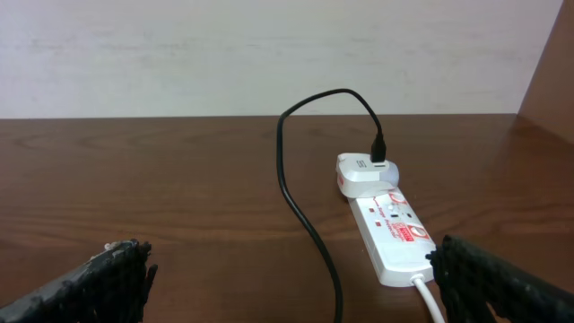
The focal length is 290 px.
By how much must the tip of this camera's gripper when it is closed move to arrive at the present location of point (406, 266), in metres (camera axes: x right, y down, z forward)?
(0.111, 0.061, 0.168)

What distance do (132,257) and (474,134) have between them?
1.993 feet

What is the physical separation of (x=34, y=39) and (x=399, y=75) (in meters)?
0.69

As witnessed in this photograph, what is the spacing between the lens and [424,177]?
42.0 centimetres

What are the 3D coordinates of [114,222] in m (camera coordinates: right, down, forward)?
(-0.205, 0.076, 0.349)

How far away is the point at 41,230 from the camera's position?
0.34 m

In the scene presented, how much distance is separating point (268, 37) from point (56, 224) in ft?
1.44

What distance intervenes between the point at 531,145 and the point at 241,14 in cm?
55.4

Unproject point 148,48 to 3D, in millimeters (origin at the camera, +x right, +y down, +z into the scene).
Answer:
(-254, -208, 541)

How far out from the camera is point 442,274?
84mm

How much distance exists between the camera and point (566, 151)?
1.565ft

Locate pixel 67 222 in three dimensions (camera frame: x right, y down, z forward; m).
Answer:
(-0.263, 0.075, 0.350)

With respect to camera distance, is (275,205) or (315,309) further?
(275,205)

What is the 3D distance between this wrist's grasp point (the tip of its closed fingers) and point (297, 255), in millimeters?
219

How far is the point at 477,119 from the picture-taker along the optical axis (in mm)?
594

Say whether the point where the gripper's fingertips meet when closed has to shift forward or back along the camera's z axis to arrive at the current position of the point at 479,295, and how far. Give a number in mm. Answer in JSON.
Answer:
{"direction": "back", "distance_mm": 25}

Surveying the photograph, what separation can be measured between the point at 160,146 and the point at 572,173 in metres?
0.64

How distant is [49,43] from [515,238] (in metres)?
0.77

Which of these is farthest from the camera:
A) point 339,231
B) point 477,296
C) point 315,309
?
point 339,231

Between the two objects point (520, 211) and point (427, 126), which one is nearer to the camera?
point (520, 211)

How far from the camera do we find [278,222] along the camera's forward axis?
345 millimetres

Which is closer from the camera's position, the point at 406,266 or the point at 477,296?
the point at 477,296

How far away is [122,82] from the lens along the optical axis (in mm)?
568

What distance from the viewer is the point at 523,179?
1.344 feet

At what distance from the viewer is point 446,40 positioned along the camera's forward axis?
0.56 meters

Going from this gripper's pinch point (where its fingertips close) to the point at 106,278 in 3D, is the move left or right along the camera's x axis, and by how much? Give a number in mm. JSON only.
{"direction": "left", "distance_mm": 47}

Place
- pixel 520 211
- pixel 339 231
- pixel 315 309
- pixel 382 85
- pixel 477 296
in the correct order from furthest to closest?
pixel 382 85 → pixel 520 211 → pixel 339 231 → pixel 315 309 → pixel 477 296
